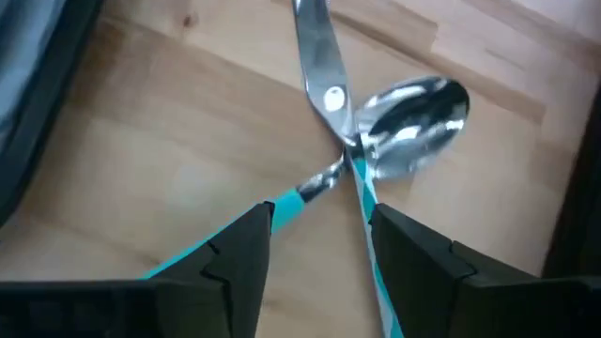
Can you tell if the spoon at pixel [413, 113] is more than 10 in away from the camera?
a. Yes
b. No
b
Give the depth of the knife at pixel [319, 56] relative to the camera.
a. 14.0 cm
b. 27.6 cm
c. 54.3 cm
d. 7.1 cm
a
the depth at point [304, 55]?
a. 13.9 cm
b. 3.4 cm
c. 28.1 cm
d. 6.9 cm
a
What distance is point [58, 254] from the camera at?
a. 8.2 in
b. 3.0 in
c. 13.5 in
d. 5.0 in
d
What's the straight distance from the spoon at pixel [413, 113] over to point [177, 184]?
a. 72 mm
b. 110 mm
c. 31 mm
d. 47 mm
b
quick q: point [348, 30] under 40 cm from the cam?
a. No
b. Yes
b
